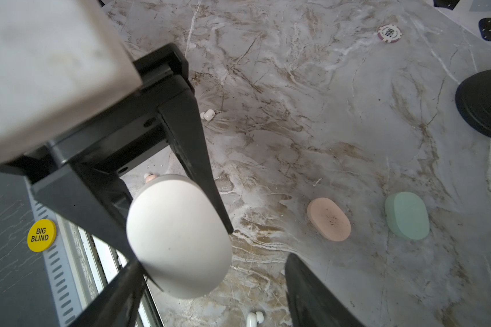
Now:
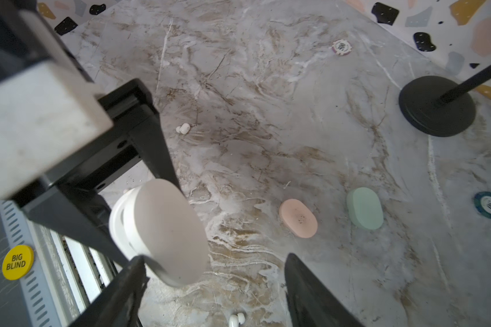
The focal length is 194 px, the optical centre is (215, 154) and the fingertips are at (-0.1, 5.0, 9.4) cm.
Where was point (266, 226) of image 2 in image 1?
[292, 225]
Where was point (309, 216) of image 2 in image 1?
[341, 218]
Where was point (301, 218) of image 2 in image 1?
[333, 220]
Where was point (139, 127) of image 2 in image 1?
[170, 102]
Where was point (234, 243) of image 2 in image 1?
[256, 238]
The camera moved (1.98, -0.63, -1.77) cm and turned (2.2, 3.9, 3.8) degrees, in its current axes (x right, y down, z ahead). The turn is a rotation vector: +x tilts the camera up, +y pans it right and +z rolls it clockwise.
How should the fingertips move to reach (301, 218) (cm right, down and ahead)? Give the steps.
In image 1: (333, 220)
Lens distortion: small
Corrected for the turn = (333, 220) rotated by (-2.2, -3.9, -3.8) degrees = (321, 218)
Shift in x = 321 - 301 = 20 px
Pixels from centre = 321 - 215 = 106 px
Depth = (focal length * move right - pixels from centre * move ahead) / shift = (194 * 1.98 - 106 * (-1.77)) / 20 = (384.12 - (-187.62)) / 20 = 571.74 / 20 = 28.6 cm
Right of the camera: about 12.8 cm
Down from the camera: about 8.9 cm
From the fingertips = (right, down, depth) - fingertips = (12.8, 8.9, 28.6) - (-0.1, 5.0, 9.4) = (12.9, 3.9, 19.2) cm
If I closed now, would that point be between the fingertips? no
